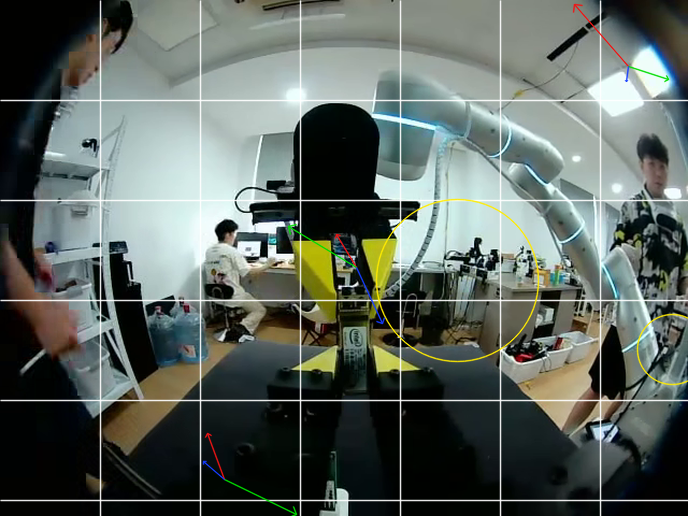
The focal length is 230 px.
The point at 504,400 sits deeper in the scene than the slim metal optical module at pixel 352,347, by 8.2 inches.
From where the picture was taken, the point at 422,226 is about 110.5 inches away.
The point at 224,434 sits 9.1 inches from the camera.
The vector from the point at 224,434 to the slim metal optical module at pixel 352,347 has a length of 12.9 inches.
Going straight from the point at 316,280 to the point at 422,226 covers 112.2 inches.
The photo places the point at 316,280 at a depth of 5.9 inches.
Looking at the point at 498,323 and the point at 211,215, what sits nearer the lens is the point at 498,323.
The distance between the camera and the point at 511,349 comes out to 56.4 inches.
